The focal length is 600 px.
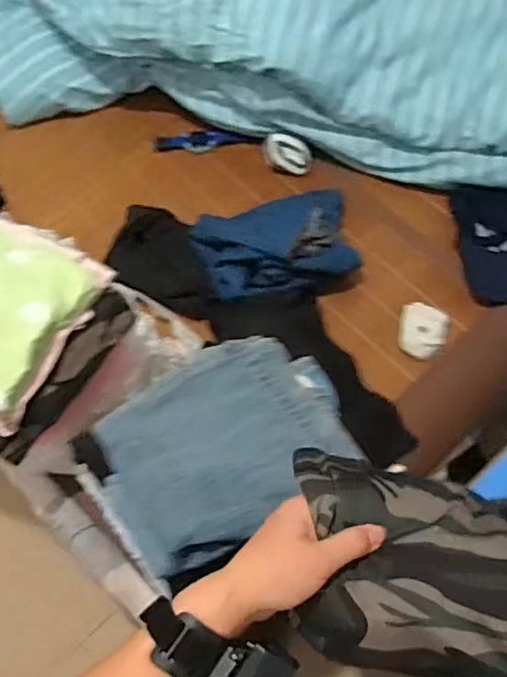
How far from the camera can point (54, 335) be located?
775 millimetres

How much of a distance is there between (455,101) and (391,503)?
915 mm

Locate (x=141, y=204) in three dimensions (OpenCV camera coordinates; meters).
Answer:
(-0.210, -0.241, 1.227)

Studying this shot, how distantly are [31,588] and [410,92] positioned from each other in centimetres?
125.7

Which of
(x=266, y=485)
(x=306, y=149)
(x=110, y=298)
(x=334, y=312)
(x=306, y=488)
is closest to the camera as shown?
(x=306, y=488)

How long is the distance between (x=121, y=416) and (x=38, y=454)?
391 millimetres

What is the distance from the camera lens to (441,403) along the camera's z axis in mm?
1064

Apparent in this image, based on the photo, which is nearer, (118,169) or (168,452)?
(168,452)

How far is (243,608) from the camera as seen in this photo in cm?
35.2

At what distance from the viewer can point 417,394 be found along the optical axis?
40.73 inches

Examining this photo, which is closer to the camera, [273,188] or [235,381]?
[235,381]

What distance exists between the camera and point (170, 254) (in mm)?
1175

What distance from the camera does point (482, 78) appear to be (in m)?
1.106

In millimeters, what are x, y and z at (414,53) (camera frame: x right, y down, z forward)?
(279, -468, 1123)

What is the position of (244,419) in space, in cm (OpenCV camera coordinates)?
(-0.9, 8.6, 60.6)

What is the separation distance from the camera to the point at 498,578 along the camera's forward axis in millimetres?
353

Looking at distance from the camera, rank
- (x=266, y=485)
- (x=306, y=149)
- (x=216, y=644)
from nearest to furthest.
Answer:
(x=216, y=644) → (x=266, y=485) → (x=306, y=149)

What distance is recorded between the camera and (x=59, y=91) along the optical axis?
129.9 cm

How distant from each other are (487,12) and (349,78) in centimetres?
25.3

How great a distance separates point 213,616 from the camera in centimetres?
34.9

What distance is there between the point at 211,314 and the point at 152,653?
0.789 metres

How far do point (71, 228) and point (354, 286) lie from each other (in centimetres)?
53.7

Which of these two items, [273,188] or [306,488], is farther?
[273,188]
